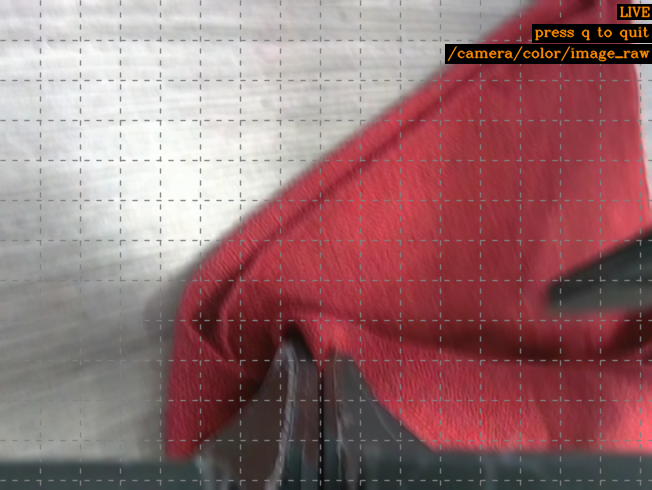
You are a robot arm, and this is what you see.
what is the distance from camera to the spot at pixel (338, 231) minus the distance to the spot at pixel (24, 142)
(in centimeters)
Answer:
Around 4.7 cm.
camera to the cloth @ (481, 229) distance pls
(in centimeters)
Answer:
Around 19.4 cm.
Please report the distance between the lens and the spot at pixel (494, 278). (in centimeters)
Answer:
Around 20.2 cm.
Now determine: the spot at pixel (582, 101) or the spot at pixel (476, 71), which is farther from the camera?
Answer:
The spot at pixel (582, 101).
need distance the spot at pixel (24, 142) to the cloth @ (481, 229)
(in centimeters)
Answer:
Around 13.6 cm.
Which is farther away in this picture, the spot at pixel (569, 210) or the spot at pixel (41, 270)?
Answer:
The spot at pixel (569, 210).
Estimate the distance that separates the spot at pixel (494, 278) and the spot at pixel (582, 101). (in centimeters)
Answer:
Around 7.3 cm.
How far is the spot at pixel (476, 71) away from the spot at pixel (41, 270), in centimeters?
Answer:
Around 13.3 cm.
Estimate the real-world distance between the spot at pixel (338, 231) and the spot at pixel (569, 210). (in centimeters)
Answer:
Around 10.9 cm.
